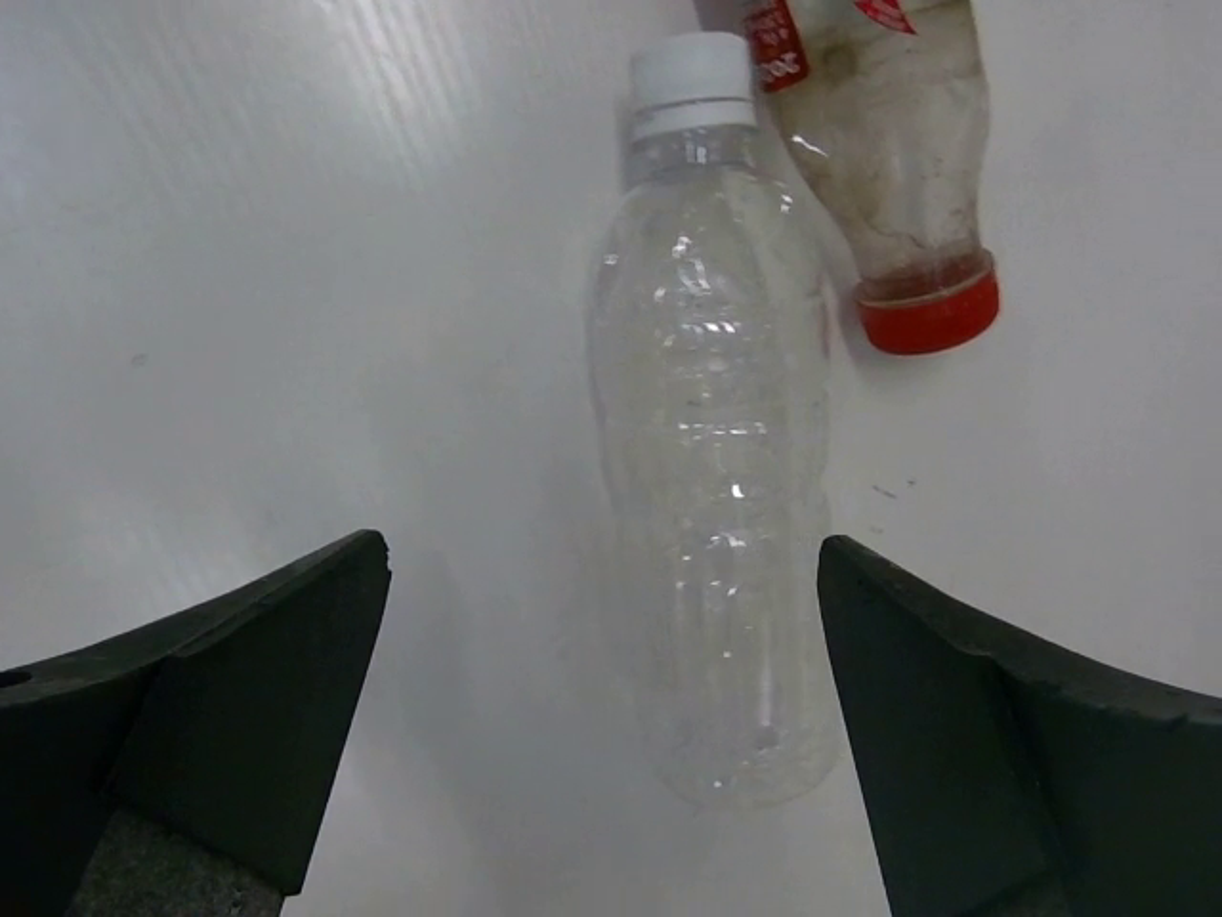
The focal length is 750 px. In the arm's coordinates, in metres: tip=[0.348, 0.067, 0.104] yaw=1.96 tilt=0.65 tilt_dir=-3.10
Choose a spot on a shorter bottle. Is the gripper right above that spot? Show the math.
Shorter bottle: pixel (888, 153)
Where the gripper would land: (538, 439)
Offset right in the image ~ 0.090 m
Offset up in the image ~ 0.082 m
Image right, in the arm's axes = (cos(yaw), sin(yaw)) = (cos(1.96), sin(1.96)) = (-0.379, 0.925)
Image up, in the arm's axes = (-sin(yaw), cos(yaw)) = (-0.925, -0.379)
Move = offset right * image right + offset up * image up = 0.090 * (-0.379, 0.925) + 0.082 * (-0.925, -0.379) = (-0.110, 0.052) m
Goal = tip + move = (0.348, 0.067) + (-0.110, 0.052) = (0.238, 0.119) m
Length of the move = sqrt((-0.110)**2 + 0.052**2) = 0.122 m
Lined up (within 0.02 m)? 0.122 >= 0.02, so no
